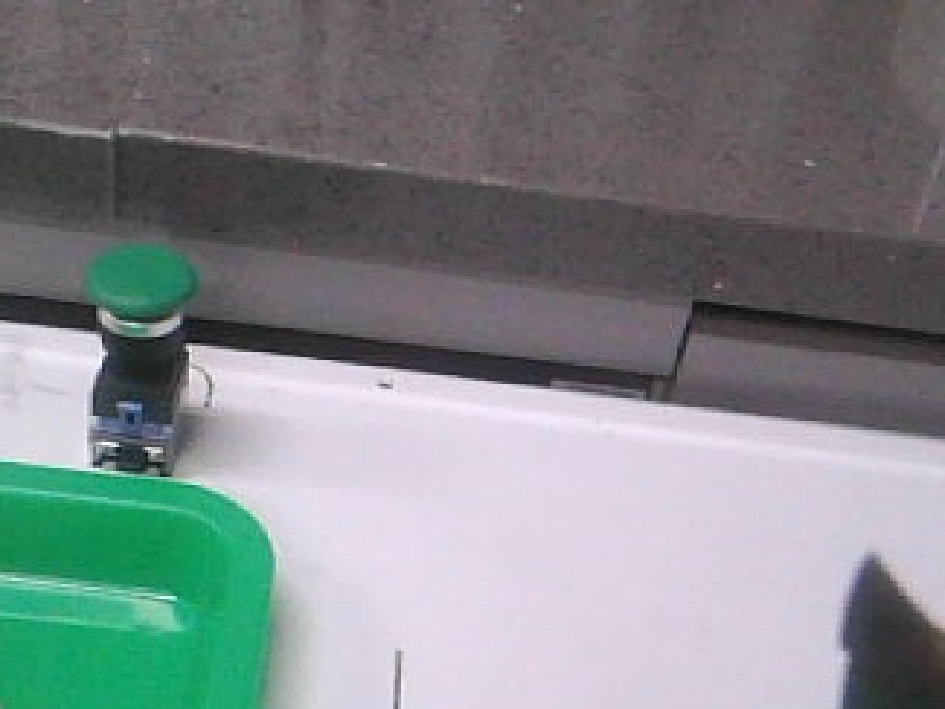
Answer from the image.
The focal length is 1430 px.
Would you mind estimating how wide the green cap near (143,283) is?
36 mm.
